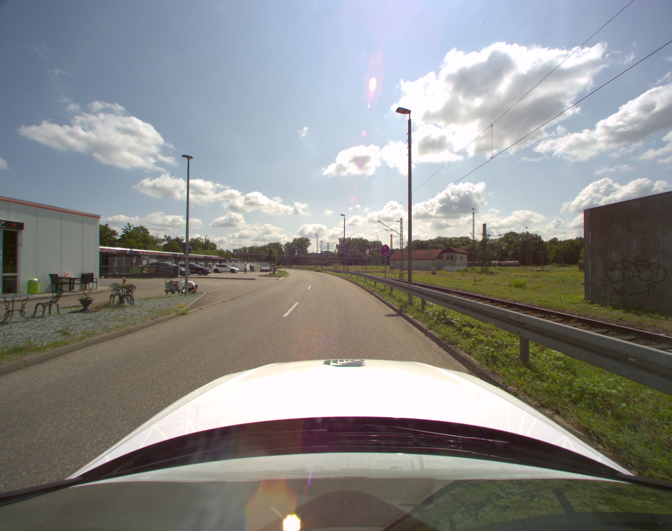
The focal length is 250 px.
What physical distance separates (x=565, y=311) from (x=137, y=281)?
31044mm

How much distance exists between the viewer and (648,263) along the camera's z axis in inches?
348

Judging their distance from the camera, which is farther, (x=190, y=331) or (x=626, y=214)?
(x=626, y=214)

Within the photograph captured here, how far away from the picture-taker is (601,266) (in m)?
10.4

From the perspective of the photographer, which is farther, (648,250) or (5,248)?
(5,248)

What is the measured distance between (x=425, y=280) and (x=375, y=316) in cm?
2116

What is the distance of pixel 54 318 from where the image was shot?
7.06 metres

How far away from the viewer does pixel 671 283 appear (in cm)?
828

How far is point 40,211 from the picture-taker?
12547 millimetres

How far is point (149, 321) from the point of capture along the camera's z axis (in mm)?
7245

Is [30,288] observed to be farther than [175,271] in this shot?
No

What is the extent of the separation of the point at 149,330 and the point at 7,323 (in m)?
3.23

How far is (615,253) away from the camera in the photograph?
9857mm

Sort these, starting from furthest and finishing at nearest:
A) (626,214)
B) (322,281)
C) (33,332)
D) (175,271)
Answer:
(175,271) → (322,281) → (626,214) → (33,332)

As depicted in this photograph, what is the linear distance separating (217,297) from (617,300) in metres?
17.8

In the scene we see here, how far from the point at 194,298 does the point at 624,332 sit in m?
15.5

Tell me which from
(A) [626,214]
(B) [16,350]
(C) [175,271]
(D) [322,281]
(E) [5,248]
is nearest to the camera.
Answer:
(B) [16,350]

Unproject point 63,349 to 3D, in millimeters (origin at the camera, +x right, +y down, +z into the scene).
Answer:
(-5236, 1598, 4745)

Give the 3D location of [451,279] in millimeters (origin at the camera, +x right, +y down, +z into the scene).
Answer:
(11474, 1613, 25979)

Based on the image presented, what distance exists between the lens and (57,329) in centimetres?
611

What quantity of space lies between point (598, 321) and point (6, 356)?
12991 mm

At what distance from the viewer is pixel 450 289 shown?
17.2 metres

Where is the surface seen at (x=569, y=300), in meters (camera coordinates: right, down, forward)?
(10.43, 1.65, 11.45)
